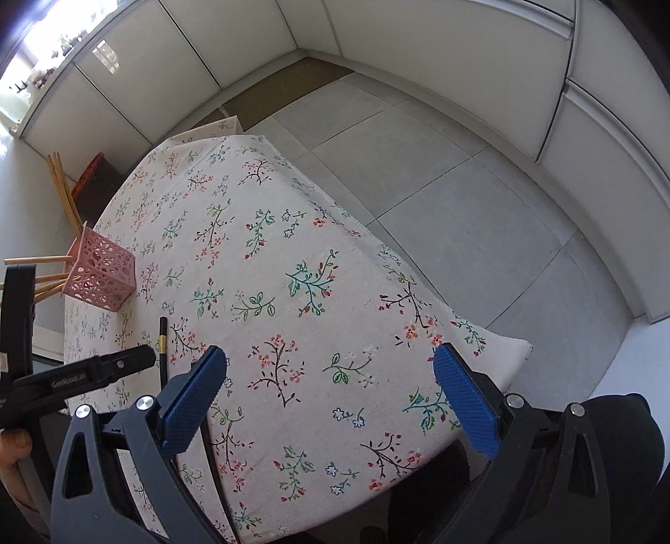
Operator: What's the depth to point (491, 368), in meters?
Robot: 0.156 m or so.
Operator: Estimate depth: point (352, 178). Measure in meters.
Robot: About 0.567 m from the camera.
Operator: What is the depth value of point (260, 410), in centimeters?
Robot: 18.0 cm or so.
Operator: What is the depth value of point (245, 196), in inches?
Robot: Estimated at 10.4 in.
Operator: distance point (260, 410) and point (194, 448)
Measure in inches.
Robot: Straight line: 3.8 in.
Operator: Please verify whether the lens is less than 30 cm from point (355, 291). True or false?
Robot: True.
